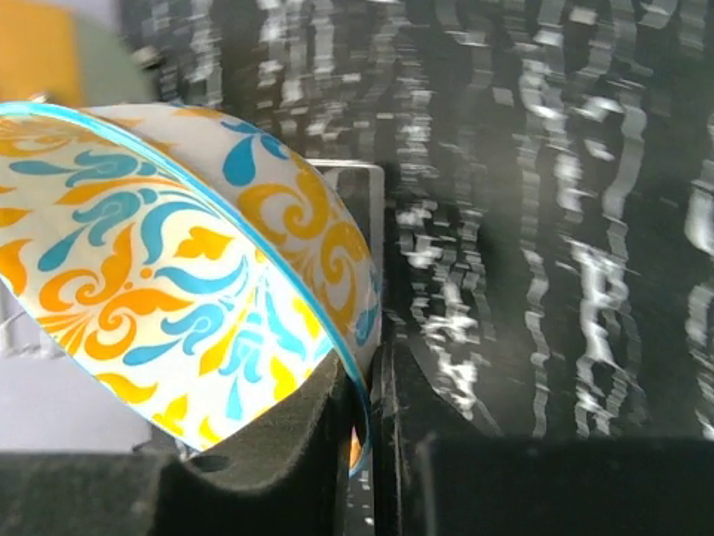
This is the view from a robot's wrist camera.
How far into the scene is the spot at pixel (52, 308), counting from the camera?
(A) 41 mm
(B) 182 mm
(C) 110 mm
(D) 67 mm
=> (B) 182 mm
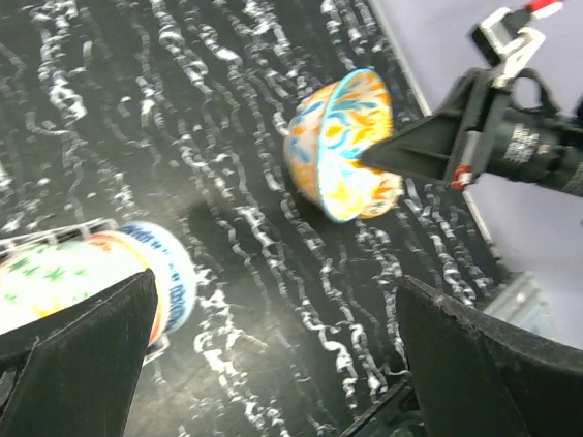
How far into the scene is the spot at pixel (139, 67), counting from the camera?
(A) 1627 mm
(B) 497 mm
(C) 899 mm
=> (B) 497 mm
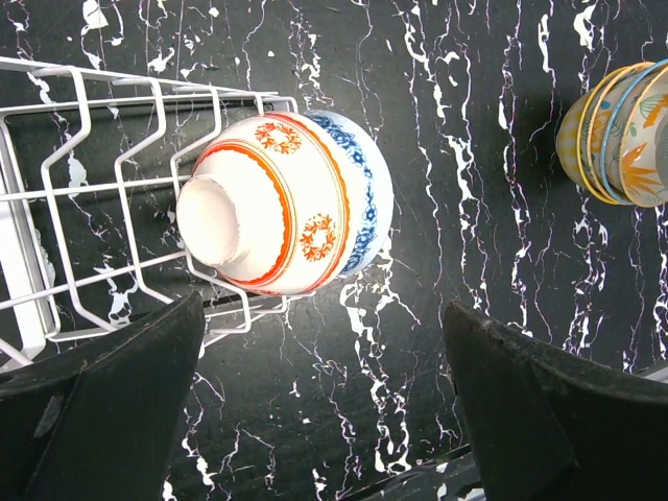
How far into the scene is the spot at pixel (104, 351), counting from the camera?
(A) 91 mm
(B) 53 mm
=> (A) 91 mm
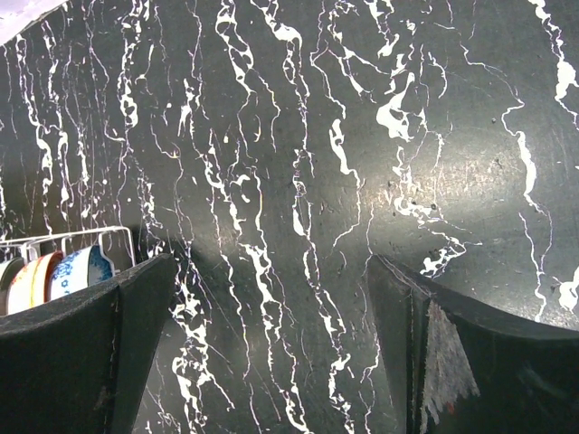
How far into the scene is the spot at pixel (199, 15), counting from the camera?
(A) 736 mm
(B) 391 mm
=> (B) 391 mm
